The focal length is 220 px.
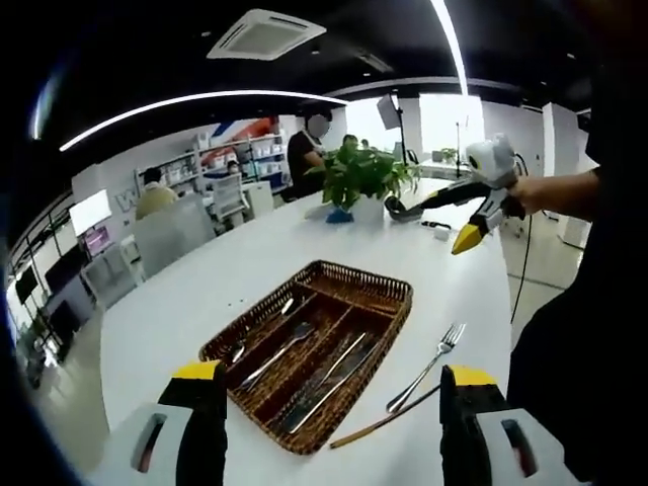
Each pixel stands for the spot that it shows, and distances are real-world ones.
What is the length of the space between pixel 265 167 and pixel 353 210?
14.838ft

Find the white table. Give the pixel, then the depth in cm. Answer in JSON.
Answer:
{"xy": [182, 304], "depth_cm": 50.7}

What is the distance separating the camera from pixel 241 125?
12.728 feet

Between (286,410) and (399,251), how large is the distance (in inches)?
20.34

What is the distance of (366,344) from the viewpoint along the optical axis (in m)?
0.35

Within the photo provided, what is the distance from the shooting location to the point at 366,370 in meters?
0.27

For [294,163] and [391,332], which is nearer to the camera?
[391,332]

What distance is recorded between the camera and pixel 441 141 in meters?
3.88

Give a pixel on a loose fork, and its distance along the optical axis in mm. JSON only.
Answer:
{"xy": [433, 362], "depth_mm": 297}

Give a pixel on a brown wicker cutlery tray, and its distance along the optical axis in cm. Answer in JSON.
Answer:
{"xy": [390, 292], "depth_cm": 43.6}

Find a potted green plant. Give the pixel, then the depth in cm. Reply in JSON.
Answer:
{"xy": [359, 174], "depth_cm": 69.2}

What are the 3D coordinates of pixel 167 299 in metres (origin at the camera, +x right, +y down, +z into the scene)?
(-0.557, 0.118, 0.538)

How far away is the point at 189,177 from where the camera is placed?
11.089 feet

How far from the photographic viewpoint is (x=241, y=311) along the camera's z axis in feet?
1.53

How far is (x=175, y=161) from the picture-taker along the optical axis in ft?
10.00

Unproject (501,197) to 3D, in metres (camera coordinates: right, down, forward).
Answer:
(0.232, -0.092, 0.224)

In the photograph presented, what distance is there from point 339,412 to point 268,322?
0.811 ft

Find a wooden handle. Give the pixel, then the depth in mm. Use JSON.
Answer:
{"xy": [354, 436], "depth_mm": 213}

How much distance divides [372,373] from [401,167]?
70.3 cm

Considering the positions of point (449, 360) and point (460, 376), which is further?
point (449, 360)

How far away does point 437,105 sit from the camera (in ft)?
11.52

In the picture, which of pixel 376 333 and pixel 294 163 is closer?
pixel 376 333
